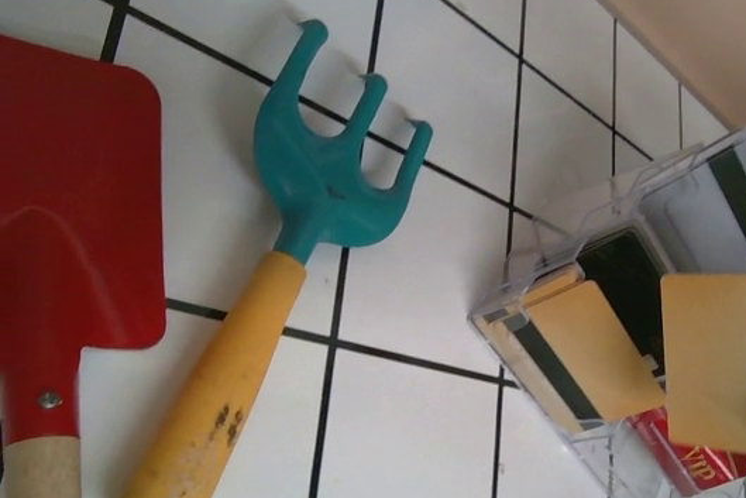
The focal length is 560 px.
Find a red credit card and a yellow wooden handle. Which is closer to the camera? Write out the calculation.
Red credit card: pixel (694, 467), depth ≈ 33.4 cm
Yellow wooden handle: pixel (184, 464), depth ≈ 16.5 cm
Comparison: 16.5 < 33.4
Closer to the camera: yellow wooden handle
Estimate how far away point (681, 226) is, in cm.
27.9
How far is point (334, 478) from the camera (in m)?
0.223
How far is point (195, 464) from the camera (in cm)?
16.7
